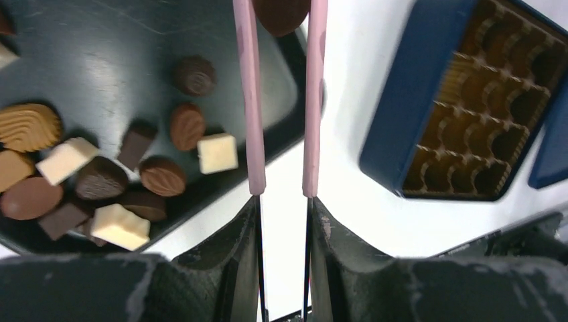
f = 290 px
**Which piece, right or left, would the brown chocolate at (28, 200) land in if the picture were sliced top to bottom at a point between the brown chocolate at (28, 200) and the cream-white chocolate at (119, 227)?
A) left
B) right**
A) left

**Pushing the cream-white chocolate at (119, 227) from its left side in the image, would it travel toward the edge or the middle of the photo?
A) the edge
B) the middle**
B) the middle

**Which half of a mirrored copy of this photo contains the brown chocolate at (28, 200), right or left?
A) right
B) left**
A) right

